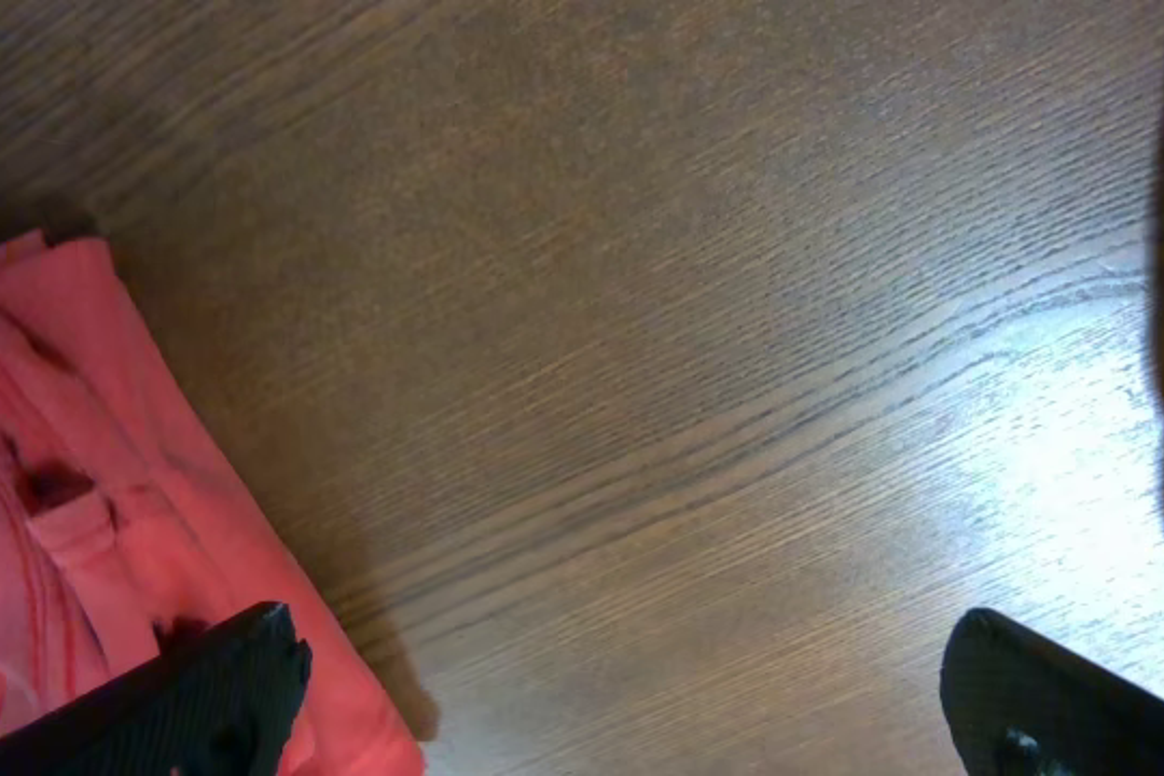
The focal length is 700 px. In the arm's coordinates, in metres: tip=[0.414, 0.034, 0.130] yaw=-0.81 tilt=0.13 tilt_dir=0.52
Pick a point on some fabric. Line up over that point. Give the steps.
Fabric: pixel (106, 548)
Going straight down, the gripper lands at: (610, 366)
Offset right in the picture ≈ -0.149 m
Offset up in the picture ≈ -0.046 m
Picture right, in the arm's axes = (cos(yaw), sin(yaw)) = (cos(-0.81), sin(-0.81)) = (0.689, -0.724)
Picture up, in the arm's axes = (-sin(yaw), cos(yaw)) = (0.724, 0.689)
Move = offset right × picture right + offset up × picture up = -0.149 × (0.689, -0.724) + (-0.046) × (0.724, 0.689) = (-0.136, 0.076) m
Target = tip + move = (0.414, 0.034) + (-0.136, 0.076) = (0.278, 0.110) m
Length of the move = √((-0.136)² + 0.076²) = 0.156 m
Already lined up (within 0.02 m)? 0.156 ≥ 0.02, so no
